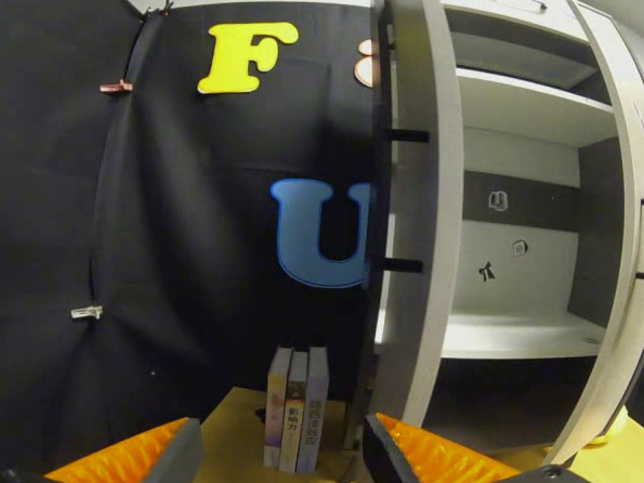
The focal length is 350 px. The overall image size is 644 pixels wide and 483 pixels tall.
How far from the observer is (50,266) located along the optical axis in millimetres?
630

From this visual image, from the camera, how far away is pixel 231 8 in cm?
89.9

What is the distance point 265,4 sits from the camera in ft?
2.98

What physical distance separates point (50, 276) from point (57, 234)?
11.8 centimetres

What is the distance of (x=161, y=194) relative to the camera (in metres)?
0.87

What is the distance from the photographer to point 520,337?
1.645 ft

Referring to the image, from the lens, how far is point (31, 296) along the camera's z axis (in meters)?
0.57

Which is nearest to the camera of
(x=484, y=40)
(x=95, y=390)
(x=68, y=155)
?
(x=484, y=40)

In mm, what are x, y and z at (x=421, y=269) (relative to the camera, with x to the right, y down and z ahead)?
(68, 20, 227)

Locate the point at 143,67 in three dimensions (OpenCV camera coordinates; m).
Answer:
(-0.527, -0.624, 0.840)

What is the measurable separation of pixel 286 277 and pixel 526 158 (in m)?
0.70

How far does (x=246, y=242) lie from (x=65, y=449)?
34.07 inches

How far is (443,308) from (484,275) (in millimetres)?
590

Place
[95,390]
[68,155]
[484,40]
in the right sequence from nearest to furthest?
[484,40] < [68,155] < [95,390]

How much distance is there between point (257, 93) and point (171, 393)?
1.06 metres

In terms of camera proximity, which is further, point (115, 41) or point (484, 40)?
point (115, 41)

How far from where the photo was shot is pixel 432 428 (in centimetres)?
51.5

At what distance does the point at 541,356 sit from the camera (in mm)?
432

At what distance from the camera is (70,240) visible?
69.7 cm

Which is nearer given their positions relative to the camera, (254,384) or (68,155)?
(68,155)

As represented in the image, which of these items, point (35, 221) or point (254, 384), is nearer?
point (35, 221)

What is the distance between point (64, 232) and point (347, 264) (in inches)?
28.86

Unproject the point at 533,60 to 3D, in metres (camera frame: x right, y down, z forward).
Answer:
(0.475, -0.451, 0.551)
